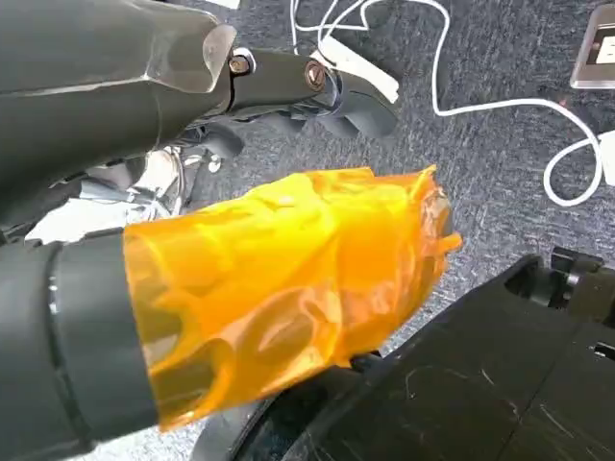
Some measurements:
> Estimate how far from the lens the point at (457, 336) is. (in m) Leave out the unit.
0.153
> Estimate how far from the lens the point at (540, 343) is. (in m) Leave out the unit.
0.149
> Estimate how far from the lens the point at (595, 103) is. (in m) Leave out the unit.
0.524
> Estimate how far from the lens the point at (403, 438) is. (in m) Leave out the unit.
0.114
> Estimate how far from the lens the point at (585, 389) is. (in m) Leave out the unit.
0.128
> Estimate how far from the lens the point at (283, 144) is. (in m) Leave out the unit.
0.889
